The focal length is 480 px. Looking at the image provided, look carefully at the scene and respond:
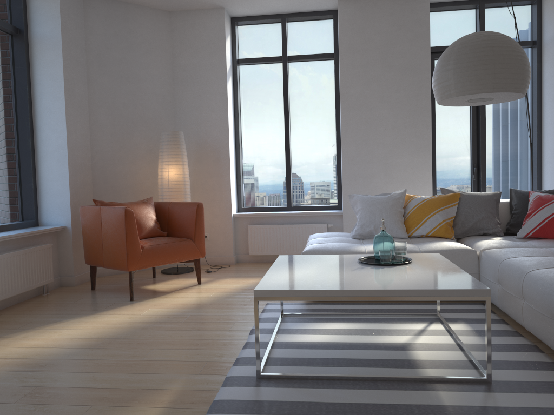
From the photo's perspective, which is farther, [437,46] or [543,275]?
[437,46]

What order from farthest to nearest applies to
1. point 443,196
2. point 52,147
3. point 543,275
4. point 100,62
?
point 100,62 → point 52,147 → point 443,196 → point 543,275

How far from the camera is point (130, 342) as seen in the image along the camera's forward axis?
2950mm

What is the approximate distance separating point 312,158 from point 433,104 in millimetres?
1563

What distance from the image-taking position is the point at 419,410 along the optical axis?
1953 mm

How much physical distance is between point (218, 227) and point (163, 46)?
7.21 ft

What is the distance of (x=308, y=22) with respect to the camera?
19.3 feet

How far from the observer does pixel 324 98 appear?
592cm

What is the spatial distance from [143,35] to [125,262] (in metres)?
2.82

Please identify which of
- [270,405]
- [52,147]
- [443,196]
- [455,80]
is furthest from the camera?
[52,147]

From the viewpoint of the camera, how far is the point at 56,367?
2.59m

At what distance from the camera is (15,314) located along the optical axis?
12.2ft

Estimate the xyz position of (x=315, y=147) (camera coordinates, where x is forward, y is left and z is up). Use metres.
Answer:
(5.97, -0.47, 0.75)

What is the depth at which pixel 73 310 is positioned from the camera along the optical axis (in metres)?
3.77

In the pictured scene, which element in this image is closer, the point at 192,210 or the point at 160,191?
the point at 192,210

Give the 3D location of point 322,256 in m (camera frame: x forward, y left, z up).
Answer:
(3.27, -0.31, -0.33)

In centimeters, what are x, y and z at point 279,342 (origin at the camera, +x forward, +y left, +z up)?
(283, -2, -80)

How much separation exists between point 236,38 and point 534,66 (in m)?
3.53

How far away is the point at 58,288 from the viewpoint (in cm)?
465

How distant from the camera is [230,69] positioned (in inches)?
228

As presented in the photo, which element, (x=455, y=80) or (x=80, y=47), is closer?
(x=455, y=80)

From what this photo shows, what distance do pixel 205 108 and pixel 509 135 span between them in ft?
11.9

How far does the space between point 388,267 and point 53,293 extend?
3.21 meters
